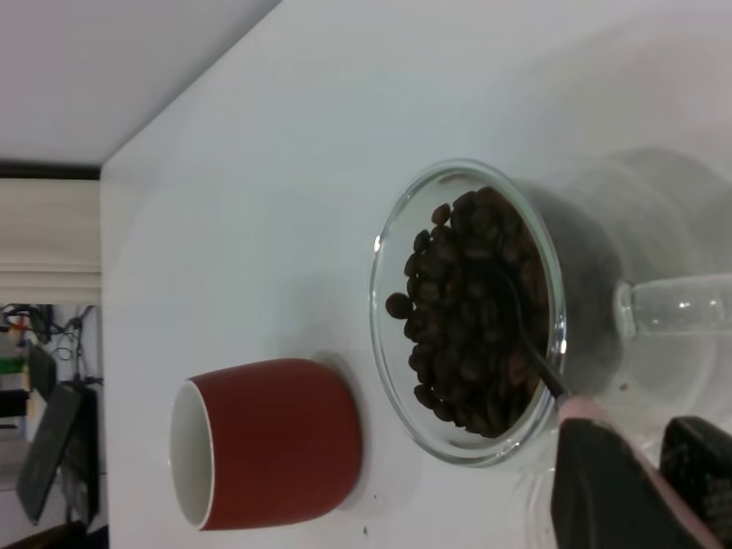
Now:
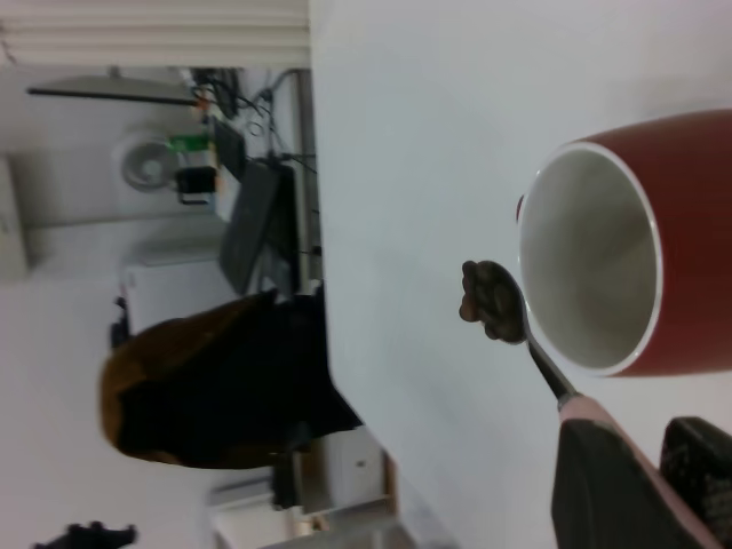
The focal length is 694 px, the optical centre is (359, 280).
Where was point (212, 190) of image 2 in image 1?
[23, 413]
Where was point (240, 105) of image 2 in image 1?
[54, 332]
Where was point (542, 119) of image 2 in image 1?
[233, 357]
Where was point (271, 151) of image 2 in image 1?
[78, 375]
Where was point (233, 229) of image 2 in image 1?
[34, 453]
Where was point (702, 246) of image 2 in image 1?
[235, 440]
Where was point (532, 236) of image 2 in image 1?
[174, 440]
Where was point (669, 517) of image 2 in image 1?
on the gripper
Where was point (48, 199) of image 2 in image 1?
out of view
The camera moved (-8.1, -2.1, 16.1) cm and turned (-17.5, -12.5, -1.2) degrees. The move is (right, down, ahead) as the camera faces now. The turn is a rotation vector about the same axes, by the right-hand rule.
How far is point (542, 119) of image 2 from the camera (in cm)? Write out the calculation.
Same point in image 1: (233, 357)
Lens distortion: small
With the camera's turn undone = (233, 357) rotated by (17.5, 12.5, 1.2) degrees = (387, 142)
Disparity in x = 387 - 542 = -155 px
Pixels from centre = 387 - 359 = 28 px
Depth = (focal length × move right - pixels from centre × move ahead) / disparity = (694 × (-8.1) - 28 × 16.1) / (-155) = (-5621.4 - 450.8) / (-155) = -6072.2 / (-155) = 39.2 cm
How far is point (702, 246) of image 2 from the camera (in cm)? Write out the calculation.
Same point in image 1: (235, 440)
Lens distortion: small
With the camera's turn undone = (235, 440) rotated by (17.5, 12.5, 1.2) degrees = (389, 223)
Disparity in x = 389 - 702 = -313 px
Pixels from centre = 389 - 359 = 30 px
Depth = (focal length × move right - pixels from centre × move ahead) / disparity = (694 × (-8.1) - 30 × 16.1) / (-313) = (-5621.4 - 483) / (-313) = -6104.4 / (-313) = 19.5 cm
